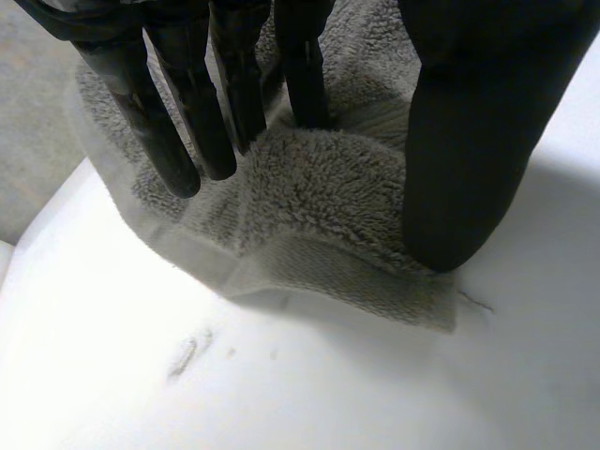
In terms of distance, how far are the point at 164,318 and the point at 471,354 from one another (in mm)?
139

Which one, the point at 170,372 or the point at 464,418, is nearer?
the point at 464,418

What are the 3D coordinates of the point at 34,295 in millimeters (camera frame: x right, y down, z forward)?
(-257, 65, 351)

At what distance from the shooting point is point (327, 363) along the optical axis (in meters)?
0.113

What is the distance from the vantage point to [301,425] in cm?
10.8

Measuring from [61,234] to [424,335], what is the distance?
1.399 ft

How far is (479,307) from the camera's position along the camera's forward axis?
0.329 ft

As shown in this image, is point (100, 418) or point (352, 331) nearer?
point (352, 331)

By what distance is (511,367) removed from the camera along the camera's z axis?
0.090m

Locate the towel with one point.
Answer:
[319,197]

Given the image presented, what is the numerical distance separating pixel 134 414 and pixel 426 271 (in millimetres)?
134

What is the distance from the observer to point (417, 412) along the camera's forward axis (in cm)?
9.4

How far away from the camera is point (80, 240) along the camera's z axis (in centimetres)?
34.4

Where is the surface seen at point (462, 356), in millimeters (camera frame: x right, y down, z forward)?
(42, 34, 96)

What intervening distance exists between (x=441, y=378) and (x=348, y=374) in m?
0.026

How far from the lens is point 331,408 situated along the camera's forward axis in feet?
0.347

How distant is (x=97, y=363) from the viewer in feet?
0.652

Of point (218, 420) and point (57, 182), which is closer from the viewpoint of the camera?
point (218, 420)
